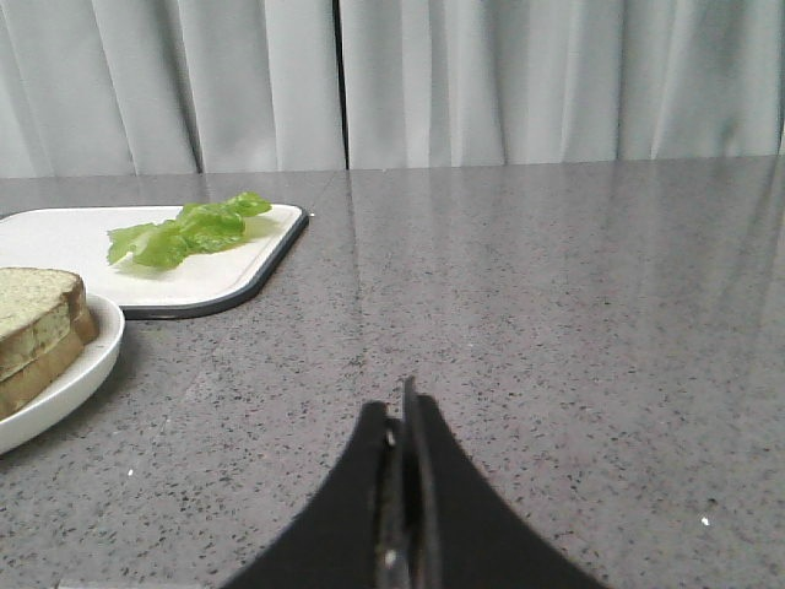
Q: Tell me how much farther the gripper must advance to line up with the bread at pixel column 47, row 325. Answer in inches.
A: 7.3 in
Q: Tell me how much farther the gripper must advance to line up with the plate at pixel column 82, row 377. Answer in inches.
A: 6.1 in
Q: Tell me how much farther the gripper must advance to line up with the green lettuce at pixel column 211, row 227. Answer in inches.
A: 15.2 in
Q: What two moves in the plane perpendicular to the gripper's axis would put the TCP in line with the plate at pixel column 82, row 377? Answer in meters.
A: left: 0.148 m, down: 0.073 m
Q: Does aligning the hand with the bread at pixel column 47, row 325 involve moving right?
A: no
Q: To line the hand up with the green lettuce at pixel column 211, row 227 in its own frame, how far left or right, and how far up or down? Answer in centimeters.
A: left: 15.2 cm, down: 6.4 cm
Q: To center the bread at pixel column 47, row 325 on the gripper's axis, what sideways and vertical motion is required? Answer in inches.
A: left: 7.1 in, down: 2.4 in
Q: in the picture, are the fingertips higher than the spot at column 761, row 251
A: no
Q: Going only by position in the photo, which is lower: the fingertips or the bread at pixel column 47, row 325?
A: the fingertips
